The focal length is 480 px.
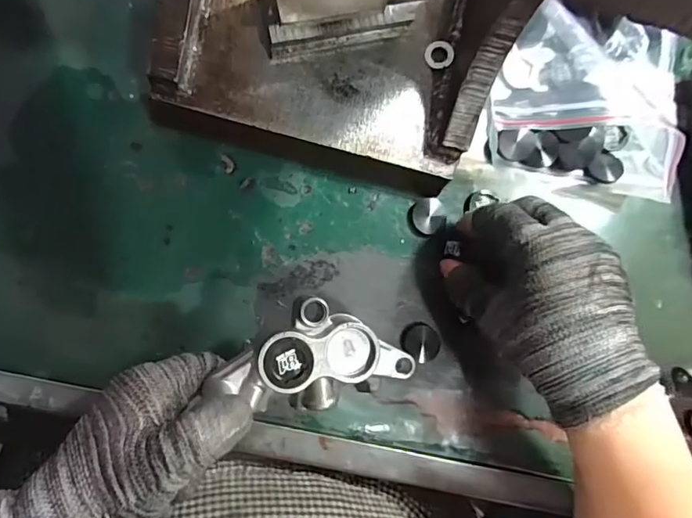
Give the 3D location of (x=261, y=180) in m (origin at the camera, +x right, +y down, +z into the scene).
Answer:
(-0.056, -0.051, 0.304)

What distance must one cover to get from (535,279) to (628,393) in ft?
0.222

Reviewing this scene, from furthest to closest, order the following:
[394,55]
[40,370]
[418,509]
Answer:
[418,509] → [394,55] → [40,370]

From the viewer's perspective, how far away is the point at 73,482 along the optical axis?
0.633 ft

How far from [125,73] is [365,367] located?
0.757 ft

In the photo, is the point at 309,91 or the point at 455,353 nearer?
the point at 309,91

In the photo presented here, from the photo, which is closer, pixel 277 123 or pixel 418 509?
pixel 277 123

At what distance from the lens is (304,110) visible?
289mm

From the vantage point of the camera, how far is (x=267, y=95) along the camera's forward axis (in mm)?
283

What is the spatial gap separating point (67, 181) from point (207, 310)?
11.6cm

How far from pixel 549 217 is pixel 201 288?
210mm

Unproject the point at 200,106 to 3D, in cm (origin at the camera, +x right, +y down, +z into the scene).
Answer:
(-8.8, -9.1, 27.2)

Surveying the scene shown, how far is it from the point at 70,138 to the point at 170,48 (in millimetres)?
88

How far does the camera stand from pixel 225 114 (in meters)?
0.276

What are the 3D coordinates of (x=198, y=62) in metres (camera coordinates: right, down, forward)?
(-0.088, -0.116, 0.271)

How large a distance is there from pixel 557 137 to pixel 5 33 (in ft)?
1.194

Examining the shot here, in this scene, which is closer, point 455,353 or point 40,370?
point 40,370

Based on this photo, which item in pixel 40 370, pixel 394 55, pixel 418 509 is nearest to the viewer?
pixel 40 370

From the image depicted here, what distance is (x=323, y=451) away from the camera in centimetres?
30.4

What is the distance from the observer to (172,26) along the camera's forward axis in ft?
0.806

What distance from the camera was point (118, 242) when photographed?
10.79 inches

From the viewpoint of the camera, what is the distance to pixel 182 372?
23.5 cm

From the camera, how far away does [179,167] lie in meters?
0.290
